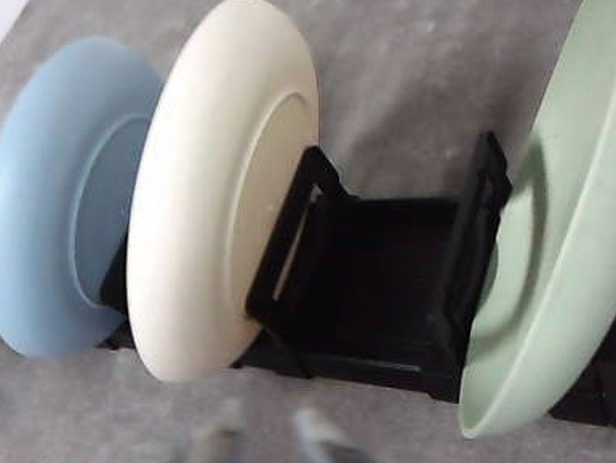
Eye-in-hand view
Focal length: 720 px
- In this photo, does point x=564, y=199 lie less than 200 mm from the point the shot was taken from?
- Nope.
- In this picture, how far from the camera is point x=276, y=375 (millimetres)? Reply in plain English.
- Point x=276, y=375 appears at a camera distance of 426 mm.
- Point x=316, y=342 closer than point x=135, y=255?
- Nope.
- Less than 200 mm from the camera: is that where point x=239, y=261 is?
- Nope.
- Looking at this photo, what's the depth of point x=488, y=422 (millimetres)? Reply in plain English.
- In this image, the depth of point x=488, y=422 is roughly 234 mm.
